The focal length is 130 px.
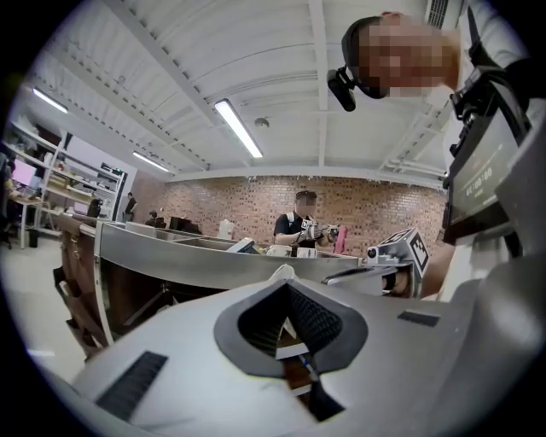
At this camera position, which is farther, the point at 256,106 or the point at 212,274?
the point at 256,106

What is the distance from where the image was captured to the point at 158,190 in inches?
134.31

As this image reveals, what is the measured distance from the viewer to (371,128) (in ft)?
4.602

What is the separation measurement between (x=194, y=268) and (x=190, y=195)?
3524 millimetres

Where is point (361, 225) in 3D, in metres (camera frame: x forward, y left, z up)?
(2.004, -1.457, -0.151)

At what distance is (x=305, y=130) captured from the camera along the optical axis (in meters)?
1.759

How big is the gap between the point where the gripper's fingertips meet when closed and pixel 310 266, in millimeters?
200

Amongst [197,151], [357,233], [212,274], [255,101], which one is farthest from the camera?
[197,151]

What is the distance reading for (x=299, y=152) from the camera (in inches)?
90.81

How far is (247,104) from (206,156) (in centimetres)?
182.6

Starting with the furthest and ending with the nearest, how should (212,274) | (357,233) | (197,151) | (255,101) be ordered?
(197,151) > (357,233) > (255,101) > (212,274)

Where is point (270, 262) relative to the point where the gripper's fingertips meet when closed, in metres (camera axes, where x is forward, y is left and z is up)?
(0.156, 0.021, -0.044)

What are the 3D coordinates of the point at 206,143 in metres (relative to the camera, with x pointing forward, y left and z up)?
(2.249, 1.442, 1.507)

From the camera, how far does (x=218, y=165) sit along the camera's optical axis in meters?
2.993

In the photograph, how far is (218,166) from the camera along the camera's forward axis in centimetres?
299.1

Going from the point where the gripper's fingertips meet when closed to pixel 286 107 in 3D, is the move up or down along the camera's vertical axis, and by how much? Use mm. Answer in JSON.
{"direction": "up", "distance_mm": 1528}

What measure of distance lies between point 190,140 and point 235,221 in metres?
1.957

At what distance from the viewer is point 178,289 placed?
1.655 feet

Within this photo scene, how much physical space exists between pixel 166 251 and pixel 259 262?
0.613ft

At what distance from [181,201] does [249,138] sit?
8.783ft

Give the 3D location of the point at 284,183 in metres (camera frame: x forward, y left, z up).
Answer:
(2.507, -0.146, 0.659)

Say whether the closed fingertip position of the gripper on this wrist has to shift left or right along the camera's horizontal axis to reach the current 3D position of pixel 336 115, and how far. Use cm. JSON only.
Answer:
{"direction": "right", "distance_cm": 79.5}

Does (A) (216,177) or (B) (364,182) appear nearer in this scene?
(B) (364,182)

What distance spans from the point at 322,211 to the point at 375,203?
101.3 centimetres

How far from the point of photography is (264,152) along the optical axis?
8.008 ft

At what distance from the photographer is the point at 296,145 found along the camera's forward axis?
2140mm
